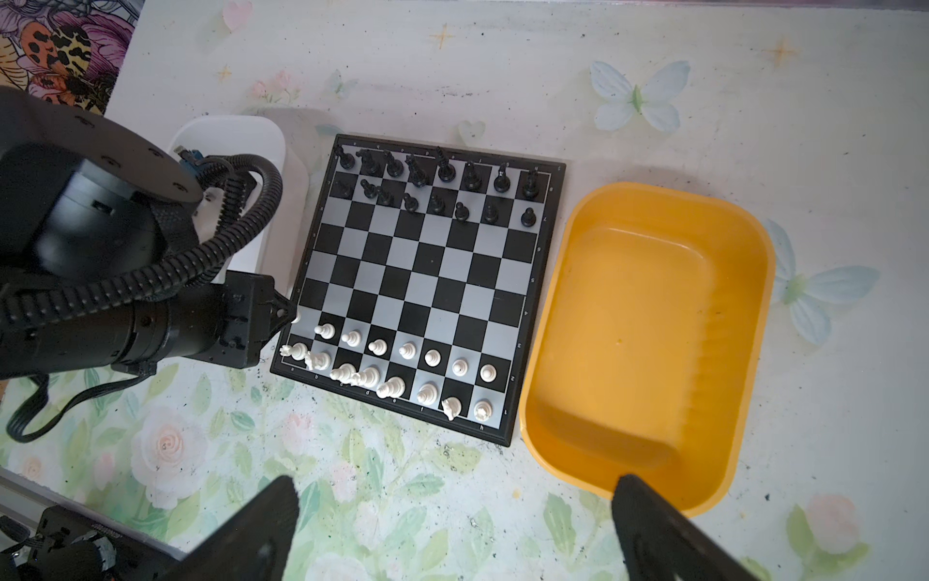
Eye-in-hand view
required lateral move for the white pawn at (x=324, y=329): left
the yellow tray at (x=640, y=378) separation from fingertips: 29.1 centimetres
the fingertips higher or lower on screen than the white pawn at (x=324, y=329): lower
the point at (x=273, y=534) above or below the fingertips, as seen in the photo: below
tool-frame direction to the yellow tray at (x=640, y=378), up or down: down
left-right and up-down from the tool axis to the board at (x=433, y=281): 2.0 centimetres left / 5.1 centimetres down
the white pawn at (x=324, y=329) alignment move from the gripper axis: 14.0 centimetres left / 9.5 centimetres down
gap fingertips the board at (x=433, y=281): 27.6 centimetres
